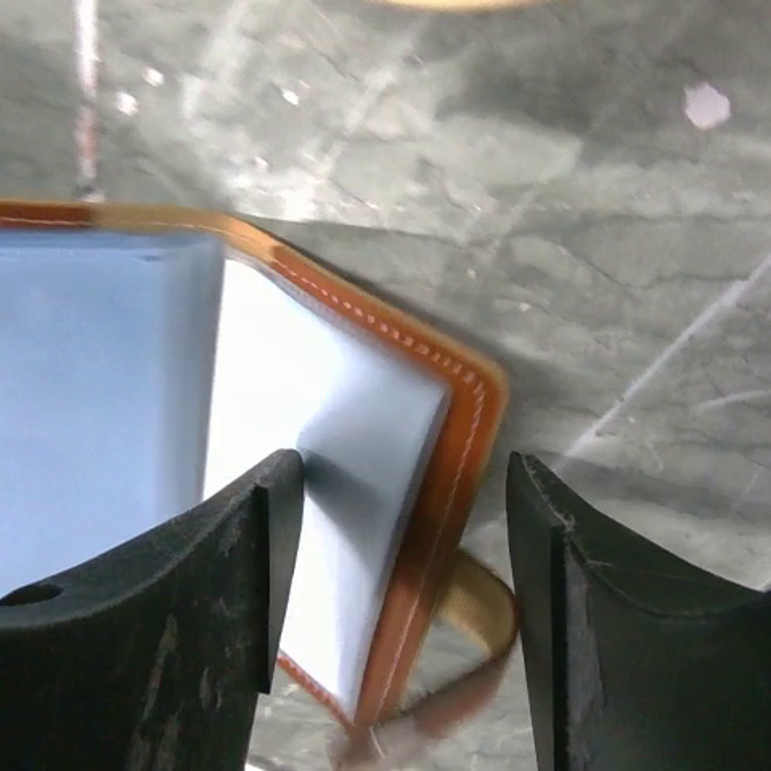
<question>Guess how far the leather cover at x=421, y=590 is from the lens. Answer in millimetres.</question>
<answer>157 millimetres or so.</answer>
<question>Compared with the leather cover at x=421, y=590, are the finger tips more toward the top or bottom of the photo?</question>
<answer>The finger tips are nearer the top of the photo than the leather cover at x=421, y=590.</answer>
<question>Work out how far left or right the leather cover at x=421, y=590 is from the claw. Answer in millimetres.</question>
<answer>Roughly 4 millimetres right.</answer>
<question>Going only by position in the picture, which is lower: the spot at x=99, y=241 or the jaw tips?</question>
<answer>In the picture, the jaw tips appear lower than the spot at x=99, y=241.</answer>
